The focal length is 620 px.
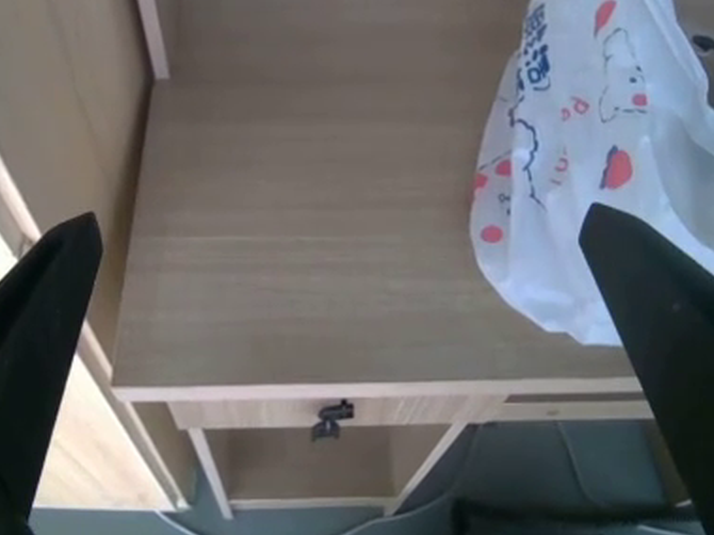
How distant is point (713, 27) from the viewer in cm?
75.8

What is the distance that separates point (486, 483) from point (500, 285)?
30.39 inches

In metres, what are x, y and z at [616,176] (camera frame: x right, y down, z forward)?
(0.170, -0.061, 0.445)

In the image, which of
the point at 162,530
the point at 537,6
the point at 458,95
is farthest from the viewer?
the point at 162,530

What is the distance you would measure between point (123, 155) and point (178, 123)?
0.067 meters

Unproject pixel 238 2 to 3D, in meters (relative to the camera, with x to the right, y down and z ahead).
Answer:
(-0.134, -0.296, 0.691)

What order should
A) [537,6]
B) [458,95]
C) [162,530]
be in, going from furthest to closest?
[162,530], [458,95], [537,6]

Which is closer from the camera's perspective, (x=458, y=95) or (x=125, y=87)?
(x=125, y=87)

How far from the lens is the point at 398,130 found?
611 mm

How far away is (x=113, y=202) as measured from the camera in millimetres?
525

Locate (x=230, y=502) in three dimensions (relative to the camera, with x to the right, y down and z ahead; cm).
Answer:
(-20.0, 36.7, 97.8)

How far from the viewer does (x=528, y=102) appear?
527 mm

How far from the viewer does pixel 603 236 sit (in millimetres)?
127

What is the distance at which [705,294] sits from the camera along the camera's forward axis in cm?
10.3

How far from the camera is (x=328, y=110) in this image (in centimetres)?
61.6

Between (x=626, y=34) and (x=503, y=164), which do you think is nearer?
(x=626, y=34)

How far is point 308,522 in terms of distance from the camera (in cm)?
108.1

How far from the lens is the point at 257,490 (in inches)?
39.10

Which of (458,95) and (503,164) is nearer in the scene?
(503,164)

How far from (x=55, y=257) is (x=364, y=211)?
45.6cm

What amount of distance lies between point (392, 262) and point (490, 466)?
0.774m

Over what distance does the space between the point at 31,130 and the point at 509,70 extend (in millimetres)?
416

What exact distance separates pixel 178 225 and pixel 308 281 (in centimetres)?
12.2
